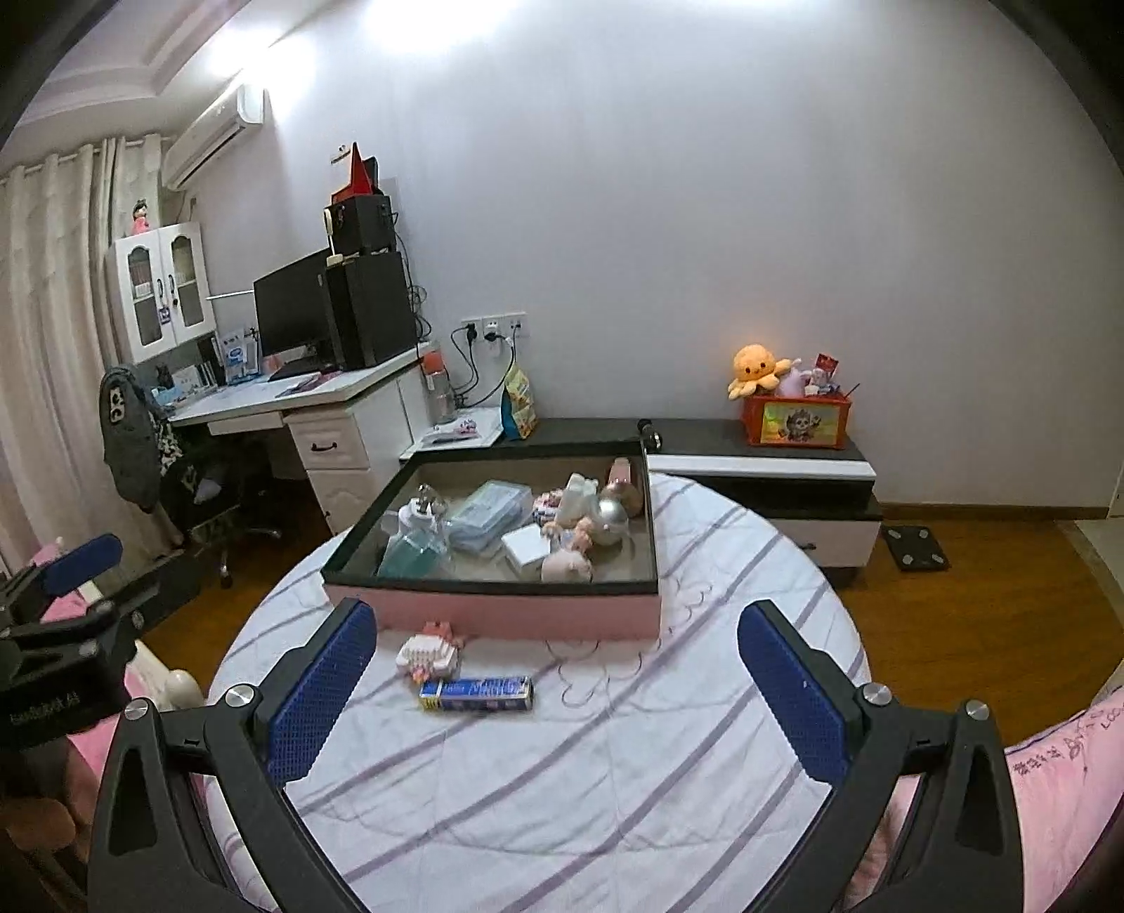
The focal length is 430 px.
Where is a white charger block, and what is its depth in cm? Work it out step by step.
Location: (525, 546)
Edge pixels: (508, 562), (549, 541)
Size in pixels = √((549 − 508)² + (562 − 541)²) = 46 px
Actual size ≈ 4.1 cm
Distance from the camera = focal length × actual size / size in pixels = 430 × 4.1 / 46 = 38.3 cm
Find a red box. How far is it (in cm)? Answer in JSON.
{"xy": [774, 420], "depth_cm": 116.4}
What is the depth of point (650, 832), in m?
0.177
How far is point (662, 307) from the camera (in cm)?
128.6
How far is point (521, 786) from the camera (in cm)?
21.4
